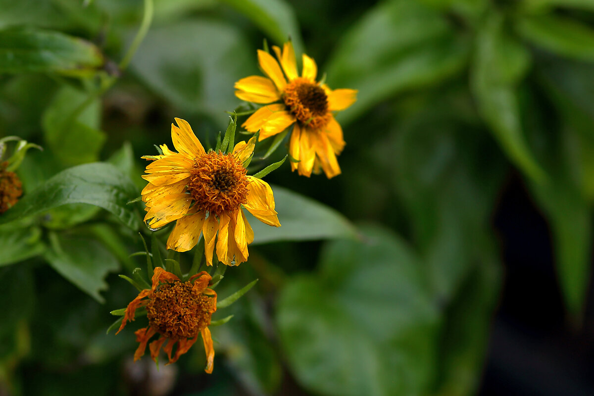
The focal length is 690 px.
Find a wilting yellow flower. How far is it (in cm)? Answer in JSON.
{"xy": [206, 196], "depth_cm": 19.4}
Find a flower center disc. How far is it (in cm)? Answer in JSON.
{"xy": [179, 310], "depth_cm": 18.7}
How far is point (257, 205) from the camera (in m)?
0.20
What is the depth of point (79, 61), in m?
0.26
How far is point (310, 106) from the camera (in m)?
0.21
